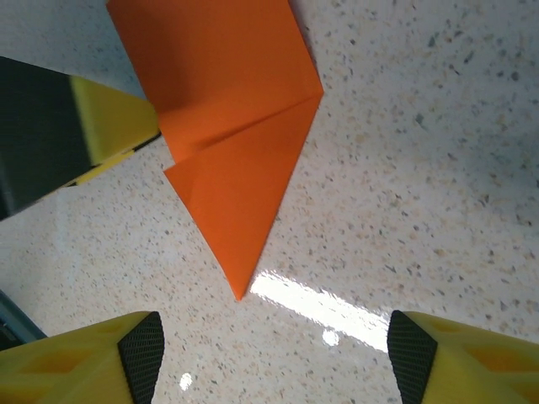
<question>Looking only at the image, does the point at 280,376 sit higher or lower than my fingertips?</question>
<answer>Lower</answer>
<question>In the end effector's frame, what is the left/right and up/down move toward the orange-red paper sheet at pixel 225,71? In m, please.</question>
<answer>Left by 0.028m and up by 0.058m</answer>
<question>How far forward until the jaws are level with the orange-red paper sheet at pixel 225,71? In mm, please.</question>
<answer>133mm</answer>
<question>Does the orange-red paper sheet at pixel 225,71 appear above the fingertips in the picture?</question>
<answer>Yes</answer>
